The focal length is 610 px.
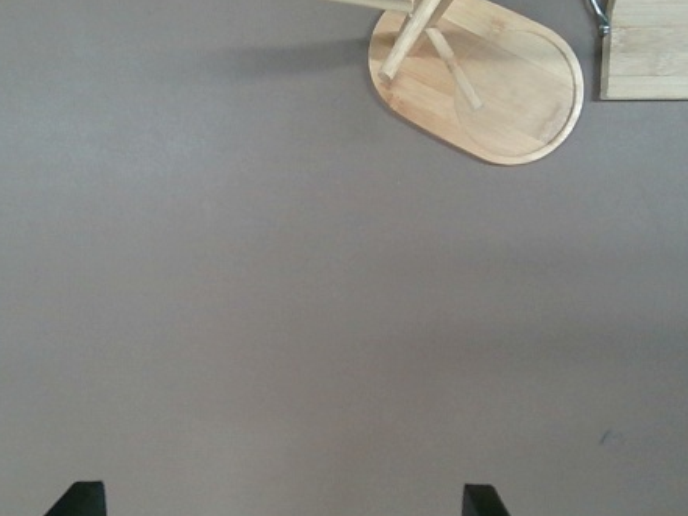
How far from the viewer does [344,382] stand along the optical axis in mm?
647

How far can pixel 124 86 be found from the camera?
60.1 cm

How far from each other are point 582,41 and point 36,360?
65.2cm

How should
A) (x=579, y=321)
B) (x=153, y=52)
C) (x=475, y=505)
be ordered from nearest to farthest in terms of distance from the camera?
(x=475, y=505) → (x=153, y=52) → (x=579, y=321)

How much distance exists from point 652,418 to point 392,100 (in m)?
0.445

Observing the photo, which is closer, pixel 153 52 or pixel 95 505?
pixel 95 505

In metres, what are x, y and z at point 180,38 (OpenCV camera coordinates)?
(-0.161, -0.215, 0.598)

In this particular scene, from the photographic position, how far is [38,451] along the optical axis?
0.646m

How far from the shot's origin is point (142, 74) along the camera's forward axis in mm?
600

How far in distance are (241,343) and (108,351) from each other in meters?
0.143

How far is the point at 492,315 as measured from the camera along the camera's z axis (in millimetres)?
643

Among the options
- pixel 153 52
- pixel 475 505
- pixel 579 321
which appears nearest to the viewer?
pixel 475 505

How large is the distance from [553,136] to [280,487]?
1.544ft

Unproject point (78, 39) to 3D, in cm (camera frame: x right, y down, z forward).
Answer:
(-26.1, -21.5, 59.4)

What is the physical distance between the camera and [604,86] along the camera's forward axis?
604mm

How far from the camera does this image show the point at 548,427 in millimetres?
662

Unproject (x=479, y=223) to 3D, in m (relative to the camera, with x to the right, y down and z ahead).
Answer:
(0.139, -0.035, 0.631)

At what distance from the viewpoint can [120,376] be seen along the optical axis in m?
0.638

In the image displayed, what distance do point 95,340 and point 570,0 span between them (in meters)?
0.592

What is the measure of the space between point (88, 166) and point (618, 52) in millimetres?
534

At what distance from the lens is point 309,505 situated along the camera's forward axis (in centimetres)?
66.4

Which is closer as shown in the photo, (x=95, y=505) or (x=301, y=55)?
(x=95, y=505)
